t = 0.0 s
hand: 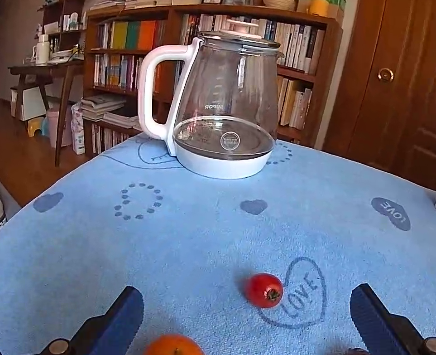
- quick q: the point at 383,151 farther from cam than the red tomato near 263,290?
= yes
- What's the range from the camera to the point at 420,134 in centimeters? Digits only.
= 105.5
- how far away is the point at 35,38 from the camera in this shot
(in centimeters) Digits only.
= 217.5
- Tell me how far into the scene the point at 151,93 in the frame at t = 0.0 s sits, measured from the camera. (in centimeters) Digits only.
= 37.9
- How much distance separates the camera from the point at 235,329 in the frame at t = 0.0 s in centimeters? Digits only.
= 19.0
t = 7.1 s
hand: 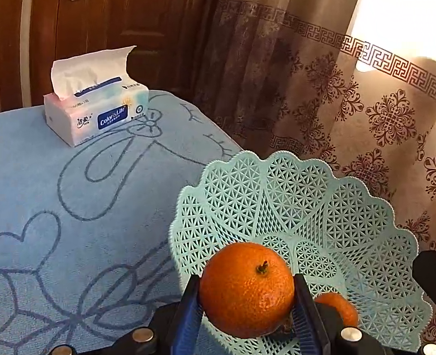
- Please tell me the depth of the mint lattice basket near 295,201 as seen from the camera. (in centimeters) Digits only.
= 27.6
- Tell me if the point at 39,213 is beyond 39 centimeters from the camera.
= no
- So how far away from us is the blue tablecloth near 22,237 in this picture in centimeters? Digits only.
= 19.9
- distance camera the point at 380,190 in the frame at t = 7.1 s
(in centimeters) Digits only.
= 61.7
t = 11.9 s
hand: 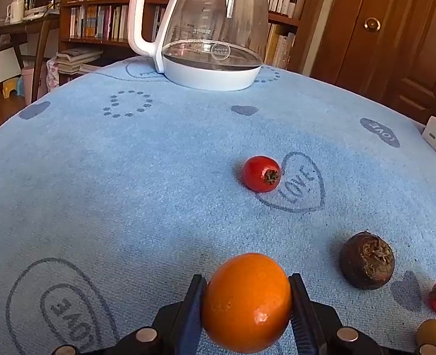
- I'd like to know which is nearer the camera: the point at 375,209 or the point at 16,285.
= point at 16,285
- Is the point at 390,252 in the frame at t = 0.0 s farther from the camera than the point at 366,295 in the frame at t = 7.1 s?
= yes
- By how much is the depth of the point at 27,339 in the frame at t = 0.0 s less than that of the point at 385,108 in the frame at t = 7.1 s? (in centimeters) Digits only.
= 39.3
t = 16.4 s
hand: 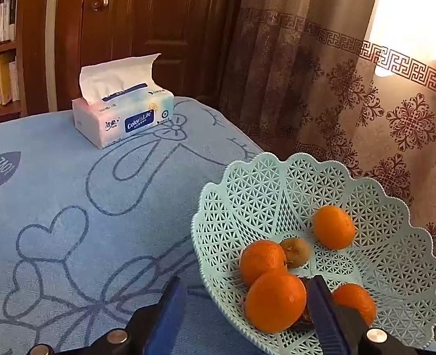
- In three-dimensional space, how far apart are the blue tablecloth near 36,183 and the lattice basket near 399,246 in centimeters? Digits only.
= 39.4
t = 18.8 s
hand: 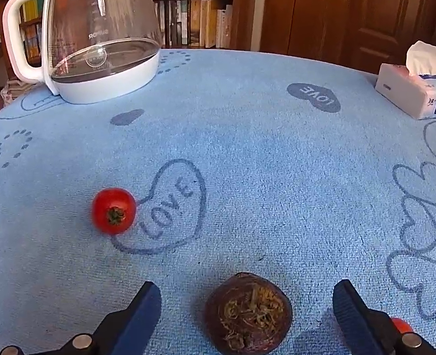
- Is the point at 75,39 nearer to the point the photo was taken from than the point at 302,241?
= no
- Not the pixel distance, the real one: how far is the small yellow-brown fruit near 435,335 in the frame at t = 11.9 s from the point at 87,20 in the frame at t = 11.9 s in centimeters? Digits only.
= 203.4
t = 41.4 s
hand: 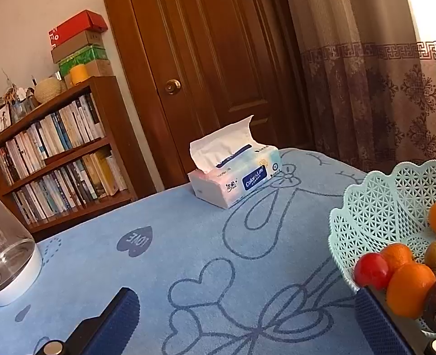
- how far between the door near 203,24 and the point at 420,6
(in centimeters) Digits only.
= 93.6
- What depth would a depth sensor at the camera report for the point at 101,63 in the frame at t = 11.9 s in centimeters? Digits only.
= 165.2
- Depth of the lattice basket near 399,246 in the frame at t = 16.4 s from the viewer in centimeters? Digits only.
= 22.4
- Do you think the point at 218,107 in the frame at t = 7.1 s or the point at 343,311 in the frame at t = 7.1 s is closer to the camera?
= point at 343,311 in the frame at t = 7.1 s
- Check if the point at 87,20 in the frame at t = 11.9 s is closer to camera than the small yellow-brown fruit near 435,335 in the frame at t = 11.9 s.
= no
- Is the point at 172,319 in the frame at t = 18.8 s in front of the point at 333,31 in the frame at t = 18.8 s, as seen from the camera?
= yes
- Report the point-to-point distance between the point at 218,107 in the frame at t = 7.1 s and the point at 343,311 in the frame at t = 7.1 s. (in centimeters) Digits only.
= 86.7
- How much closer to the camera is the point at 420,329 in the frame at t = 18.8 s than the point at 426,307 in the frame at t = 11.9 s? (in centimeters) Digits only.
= 3.2
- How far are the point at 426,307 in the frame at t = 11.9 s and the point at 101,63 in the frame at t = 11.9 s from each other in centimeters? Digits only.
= 197.8
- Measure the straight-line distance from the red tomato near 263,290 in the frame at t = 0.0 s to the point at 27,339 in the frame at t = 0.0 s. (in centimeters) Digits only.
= 19.0
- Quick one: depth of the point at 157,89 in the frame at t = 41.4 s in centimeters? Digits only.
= 126.7
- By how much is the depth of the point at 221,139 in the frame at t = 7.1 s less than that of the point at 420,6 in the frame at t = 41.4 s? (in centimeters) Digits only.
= 6.1
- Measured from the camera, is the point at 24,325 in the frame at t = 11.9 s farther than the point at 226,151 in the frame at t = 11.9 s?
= no
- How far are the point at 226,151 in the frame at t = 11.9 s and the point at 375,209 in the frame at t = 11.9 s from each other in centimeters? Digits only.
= 14.4
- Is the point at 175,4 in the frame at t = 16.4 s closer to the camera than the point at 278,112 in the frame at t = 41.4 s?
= yes
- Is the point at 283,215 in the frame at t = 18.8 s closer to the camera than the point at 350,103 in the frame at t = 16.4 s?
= yes
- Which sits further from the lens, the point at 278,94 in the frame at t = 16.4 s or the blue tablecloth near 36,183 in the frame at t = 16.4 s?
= point at 278,94 in the frame at t = 16.4 s
